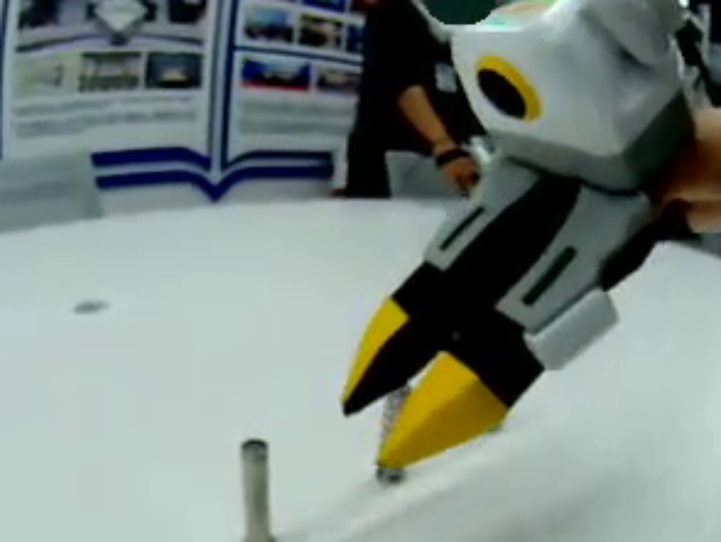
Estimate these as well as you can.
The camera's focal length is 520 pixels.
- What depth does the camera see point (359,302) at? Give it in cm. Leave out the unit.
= 56.3
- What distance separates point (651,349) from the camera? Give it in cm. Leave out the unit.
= 50.4
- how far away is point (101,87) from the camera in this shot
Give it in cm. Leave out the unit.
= 188.3
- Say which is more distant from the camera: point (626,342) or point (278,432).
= point (626,342)
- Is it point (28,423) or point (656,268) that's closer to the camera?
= point (28,423)
